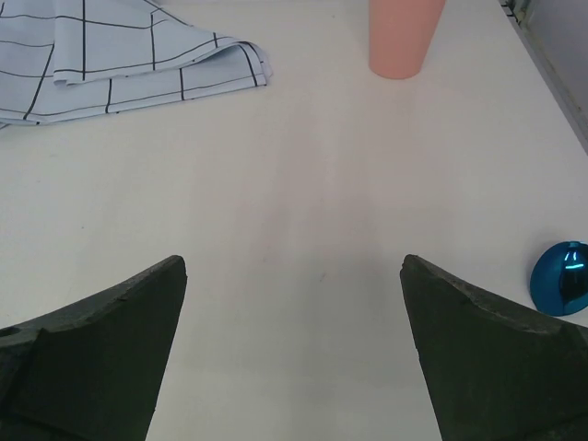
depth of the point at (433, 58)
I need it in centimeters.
42.3
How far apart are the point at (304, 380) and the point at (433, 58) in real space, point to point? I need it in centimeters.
38.8
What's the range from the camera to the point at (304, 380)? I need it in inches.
8.8
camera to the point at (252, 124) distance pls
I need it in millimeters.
368
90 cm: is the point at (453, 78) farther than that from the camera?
No.
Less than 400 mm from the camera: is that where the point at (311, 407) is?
Yes.
